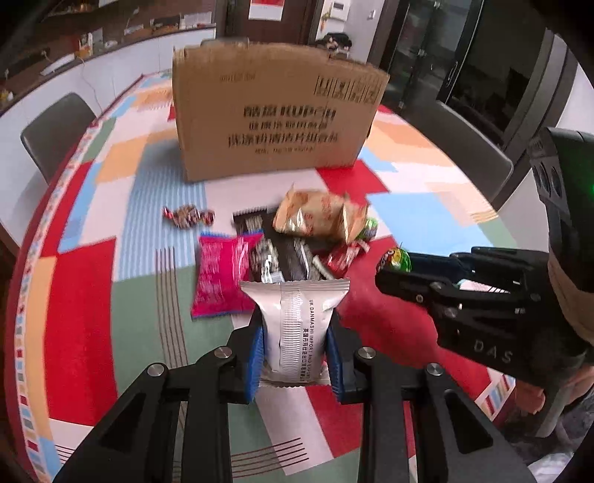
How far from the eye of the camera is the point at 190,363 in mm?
143

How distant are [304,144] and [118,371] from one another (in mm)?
300

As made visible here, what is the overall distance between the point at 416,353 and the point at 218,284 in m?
0.179

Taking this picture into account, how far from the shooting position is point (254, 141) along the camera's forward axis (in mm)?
227

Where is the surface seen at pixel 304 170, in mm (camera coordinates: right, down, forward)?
(13, -109, 290)

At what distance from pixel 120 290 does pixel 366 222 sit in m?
0.246

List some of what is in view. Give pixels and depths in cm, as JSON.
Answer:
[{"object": "white snack packet", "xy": [295, 327], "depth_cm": 9.5}]

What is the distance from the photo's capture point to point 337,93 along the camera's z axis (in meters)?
0.199

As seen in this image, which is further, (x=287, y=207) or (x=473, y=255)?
(x=287, y=207)

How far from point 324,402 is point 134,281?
0.189 meters

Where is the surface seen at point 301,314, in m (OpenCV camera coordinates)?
(0.003, 0.027, 0.097)

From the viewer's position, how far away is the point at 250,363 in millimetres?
73

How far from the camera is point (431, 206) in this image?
30.2cm

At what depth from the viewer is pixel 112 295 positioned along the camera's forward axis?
155 mm

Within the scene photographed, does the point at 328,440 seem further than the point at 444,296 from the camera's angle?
Yes

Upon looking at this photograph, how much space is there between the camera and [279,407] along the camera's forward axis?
13.6 centimetres

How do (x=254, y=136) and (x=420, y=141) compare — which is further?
(x=420, y=141)

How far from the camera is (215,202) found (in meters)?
0.235
